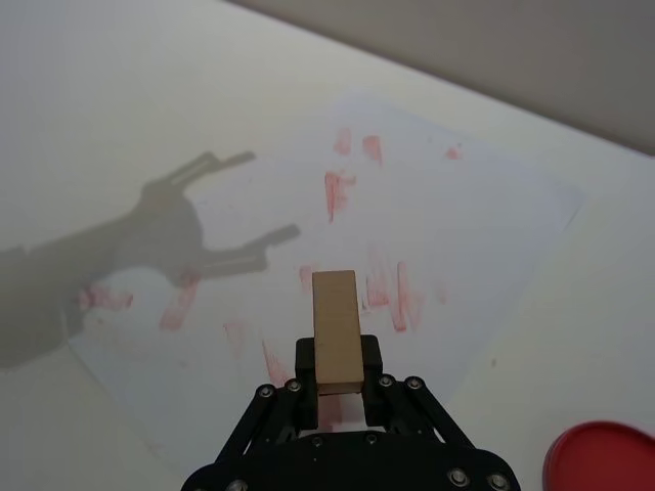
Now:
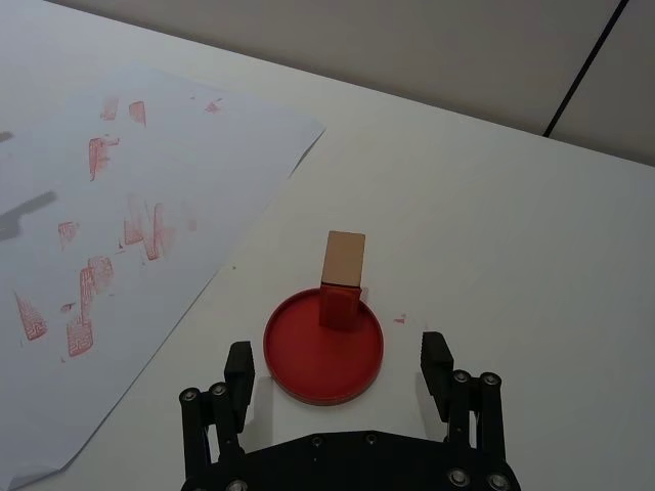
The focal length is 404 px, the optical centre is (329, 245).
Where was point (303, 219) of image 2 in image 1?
[568, 313]
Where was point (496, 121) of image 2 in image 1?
out of view
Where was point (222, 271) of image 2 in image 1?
[477, 362]
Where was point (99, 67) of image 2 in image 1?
[331, 92]
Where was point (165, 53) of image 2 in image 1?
[394, 84]
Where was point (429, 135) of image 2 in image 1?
out of view
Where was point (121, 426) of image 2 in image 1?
out of view
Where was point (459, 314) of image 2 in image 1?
out of view
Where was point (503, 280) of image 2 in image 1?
out of view
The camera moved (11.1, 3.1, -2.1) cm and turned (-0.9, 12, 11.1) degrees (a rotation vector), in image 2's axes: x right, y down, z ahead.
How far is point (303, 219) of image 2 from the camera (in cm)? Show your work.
Match in image 1: (568, 313)
Lens distortion: small
Corrected for the turn = (568, 313) rotated by (0.9, -12, -11.1) degrees = (472, 265)
Parallax in x = 472 - 303 = 169 px
Pixels from centre = 472 - 329 = 143 px
Depth = (focal length × move right - pixels from centre × move ahead) / parallax = (404 × 11.1 - 143 × (-2.1)) / 169 = (4484.4 - (-300.3)) / 169 = 4784.7 / 169 = 28.3 cm
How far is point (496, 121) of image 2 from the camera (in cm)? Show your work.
Match in image 1: out of view, so can't triangulate
Depth ≈ 38.3 cm
